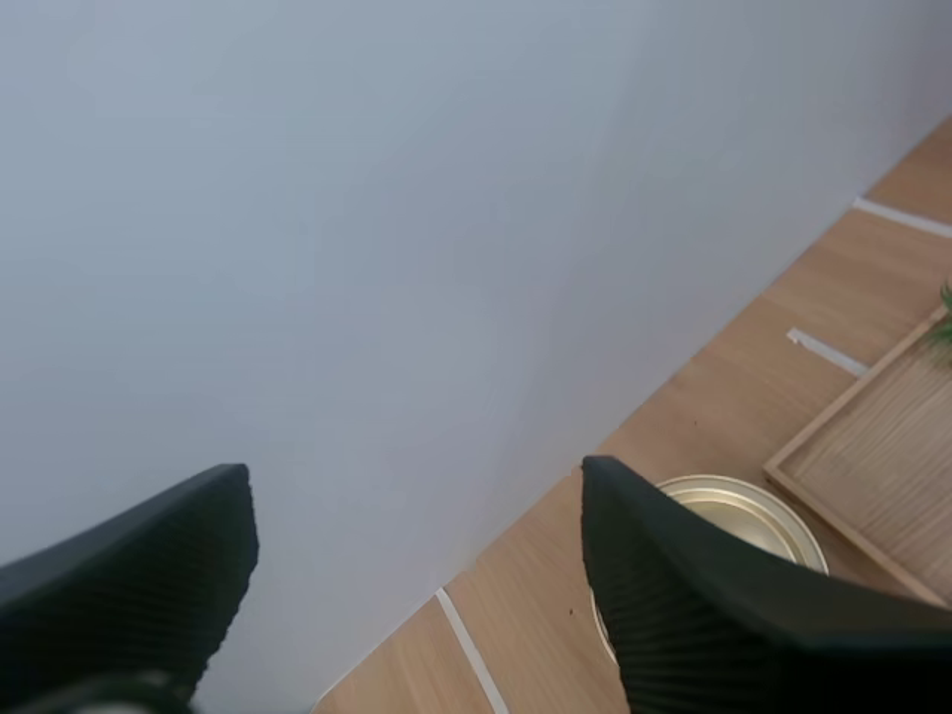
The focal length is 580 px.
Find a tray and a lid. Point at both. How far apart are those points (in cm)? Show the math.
Tray: at (876, 461), depth: about 46.2 cm
Lid: at (737, 506), depth: about 44.1 cm
Gap across the image: about 12.6 cm
Depth gap = 46.2 - 44.1 = 2.1 cm
Total distance = sqrt(gap across the image^2 + depth gap^2) = sqrt(12.6^2 + 2.1^2) = 12.8 cm
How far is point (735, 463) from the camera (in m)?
0.530
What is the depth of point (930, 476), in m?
0.436
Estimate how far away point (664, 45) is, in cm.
41.4
